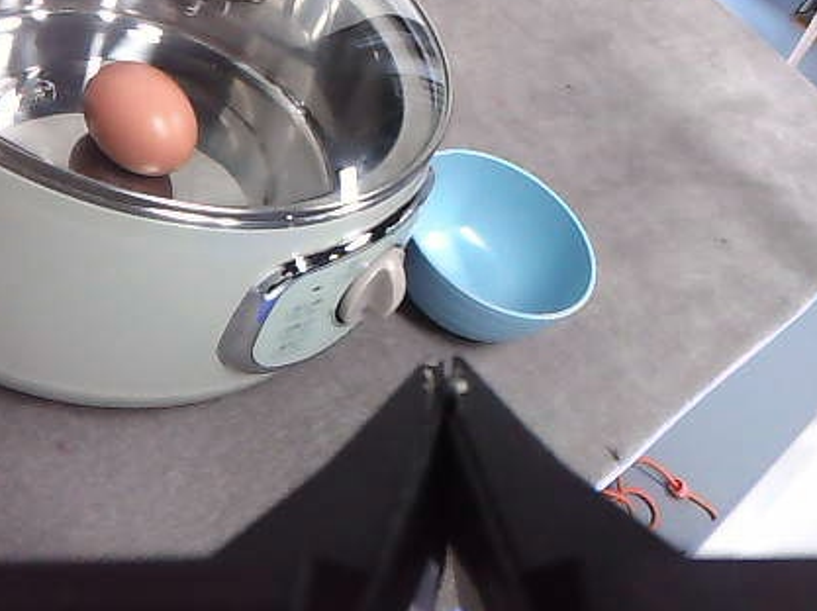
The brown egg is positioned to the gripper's left.
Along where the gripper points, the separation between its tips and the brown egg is 25.6 centimetres.
